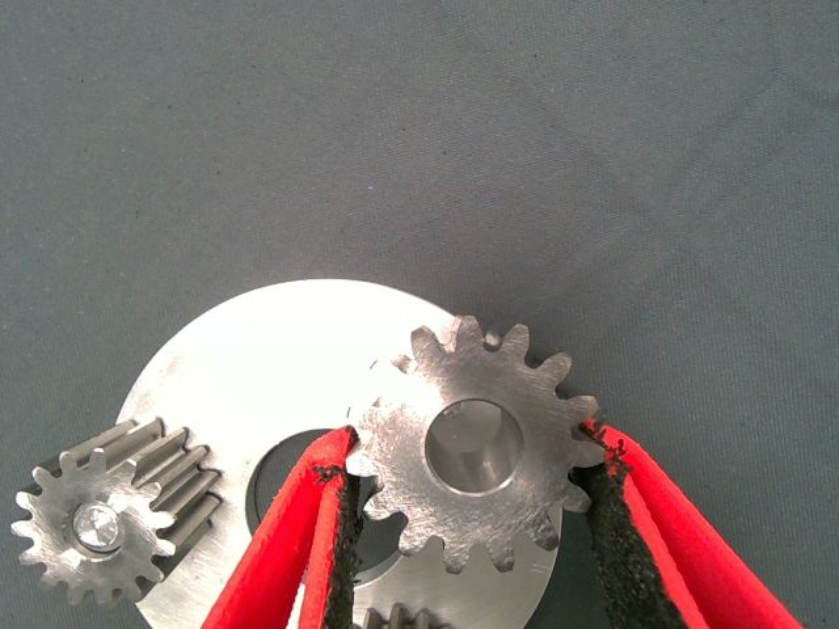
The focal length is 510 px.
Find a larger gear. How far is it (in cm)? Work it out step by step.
Position in the image: (473, 481)
Edges: (404, 554), (534, 367)
Size in pixels = sqrt((534 - 404)^2 + (554 - 367)^2) = 228 px
Physical size ≈ 3.6 cm
Depth = focal length * physical size / size in pixels = 510 * 3.6 / 228 = 8.1 cm
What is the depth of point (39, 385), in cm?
15.6
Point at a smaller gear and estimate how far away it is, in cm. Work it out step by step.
Position in the image: (118, 507)
Edges: (57, 457), (179, 561)
Size in pixels = sqrt((179 - 57)^2 + (561 - 457)^2) = 160 px
Physical size ≈ 4.0 cm
Depth = focal length * physical size / size in pixels = 510 * 4.0 / 160 = 12.8 cm
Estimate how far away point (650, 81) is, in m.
0.146
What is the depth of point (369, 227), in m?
0.150
